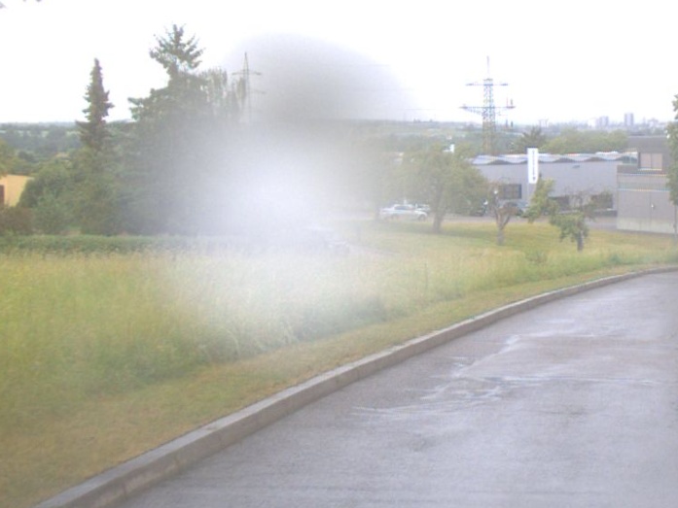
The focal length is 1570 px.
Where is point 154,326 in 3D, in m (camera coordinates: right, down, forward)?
(-1.68, 0.64, 14.70)

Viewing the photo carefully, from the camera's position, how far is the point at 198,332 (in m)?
14.9

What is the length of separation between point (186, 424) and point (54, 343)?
6.99ft

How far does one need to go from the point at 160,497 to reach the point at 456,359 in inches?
371

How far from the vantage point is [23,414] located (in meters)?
10.8

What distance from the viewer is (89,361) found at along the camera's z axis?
42.2ft

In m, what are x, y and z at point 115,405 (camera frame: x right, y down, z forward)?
(-1.65, 1.07, 11.87)

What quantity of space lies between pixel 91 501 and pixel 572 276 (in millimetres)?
30748

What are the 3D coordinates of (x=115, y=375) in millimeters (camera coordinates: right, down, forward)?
(-1766, 915, 12734)

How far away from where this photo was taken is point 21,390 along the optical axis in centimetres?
1152

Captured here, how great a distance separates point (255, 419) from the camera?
11.7 meters

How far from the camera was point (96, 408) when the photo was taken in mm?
11710

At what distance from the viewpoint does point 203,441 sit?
33.7ft

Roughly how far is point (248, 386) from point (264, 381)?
17.7 inches

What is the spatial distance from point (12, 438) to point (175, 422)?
131 cm

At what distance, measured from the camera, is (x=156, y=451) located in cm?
1001

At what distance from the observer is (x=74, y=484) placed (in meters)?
8.73
